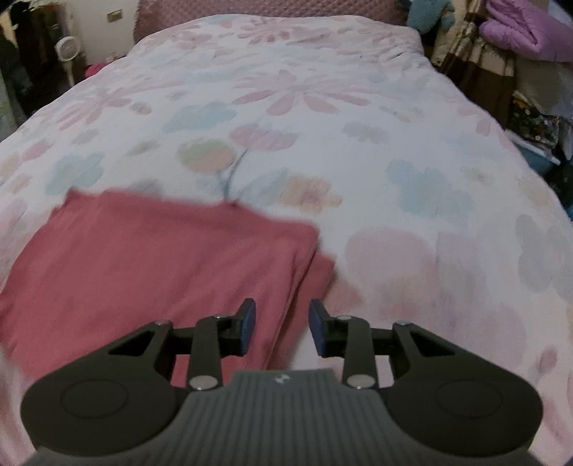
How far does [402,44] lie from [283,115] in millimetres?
1012

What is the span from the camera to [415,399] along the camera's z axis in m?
0.048

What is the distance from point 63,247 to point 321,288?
1.033 feet

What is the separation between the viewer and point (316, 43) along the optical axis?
0.999m

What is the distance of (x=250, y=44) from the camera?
100.9 cm

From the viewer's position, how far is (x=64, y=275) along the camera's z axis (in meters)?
0.228

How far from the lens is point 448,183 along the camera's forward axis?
1.150 feet

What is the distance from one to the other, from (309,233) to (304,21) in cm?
138.2

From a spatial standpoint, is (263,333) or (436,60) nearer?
(263,333)

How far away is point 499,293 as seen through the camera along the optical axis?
0.234 metres

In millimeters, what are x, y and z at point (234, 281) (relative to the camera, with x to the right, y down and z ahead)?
(-43, 37, 241)

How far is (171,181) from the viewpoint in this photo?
33.9cm

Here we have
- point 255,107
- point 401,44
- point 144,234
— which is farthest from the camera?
point 401,44

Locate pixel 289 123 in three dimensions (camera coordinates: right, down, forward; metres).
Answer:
(0.013, -0.211, 0.449)

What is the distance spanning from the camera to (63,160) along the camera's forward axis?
0.403 m

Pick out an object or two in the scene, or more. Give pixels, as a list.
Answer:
- purple blanket [519,32]

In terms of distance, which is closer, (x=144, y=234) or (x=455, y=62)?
(x=144, y=234)

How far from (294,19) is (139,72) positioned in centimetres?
87.1
